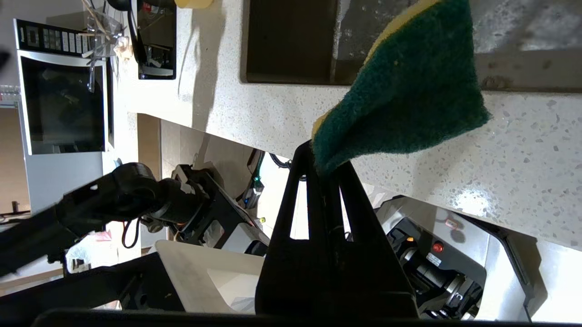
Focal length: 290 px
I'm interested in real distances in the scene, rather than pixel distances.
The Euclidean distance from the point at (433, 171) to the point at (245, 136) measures 31.0 cm.
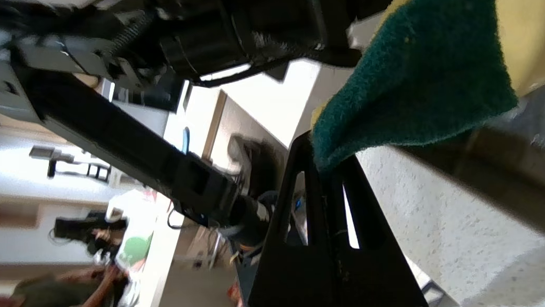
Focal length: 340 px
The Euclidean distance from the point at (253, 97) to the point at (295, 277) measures 77.4 cm.
